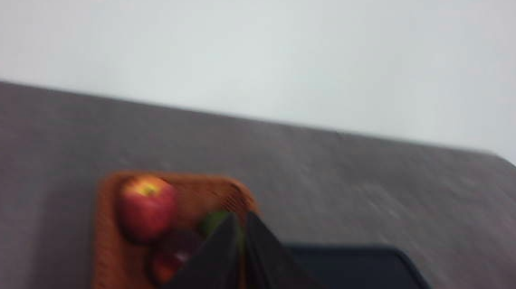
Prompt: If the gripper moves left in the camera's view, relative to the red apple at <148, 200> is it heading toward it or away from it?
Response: toward it

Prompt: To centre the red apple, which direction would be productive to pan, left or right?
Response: left

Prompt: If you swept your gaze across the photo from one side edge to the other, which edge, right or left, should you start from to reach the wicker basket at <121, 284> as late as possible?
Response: right

